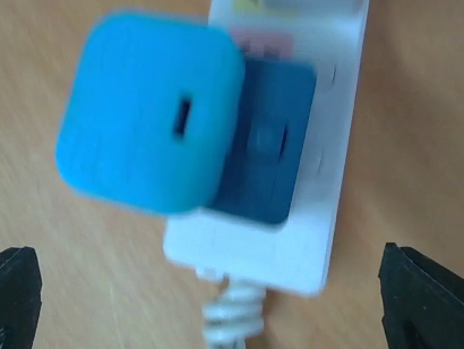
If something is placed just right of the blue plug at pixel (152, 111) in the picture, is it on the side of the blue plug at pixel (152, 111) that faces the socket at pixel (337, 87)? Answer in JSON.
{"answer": "yes"}

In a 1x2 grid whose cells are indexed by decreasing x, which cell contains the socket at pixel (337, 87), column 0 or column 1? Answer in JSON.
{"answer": "column 0"}

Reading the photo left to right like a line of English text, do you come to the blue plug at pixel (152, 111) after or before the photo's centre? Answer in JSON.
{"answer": "before"}

